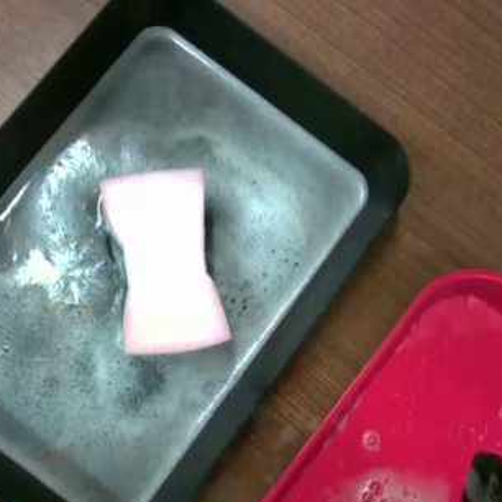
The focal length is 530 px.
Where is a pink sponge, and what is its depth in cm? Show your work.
Pixel: (164, 261)
Opposite edges: (149, 173), (178, 351)
Apparent span = √((178 − 149)² + (351 − 173)²) = 180 px
True span ≈ 9.3 cm
Distance from the camera = focal length × true span ÷ apparent span = 530 × 9.3 ÷ 180 = 27.4 cm
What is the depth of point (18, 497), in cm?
26.5
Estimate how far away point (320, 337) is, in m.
0.31
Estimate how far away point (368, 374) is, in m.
0.29
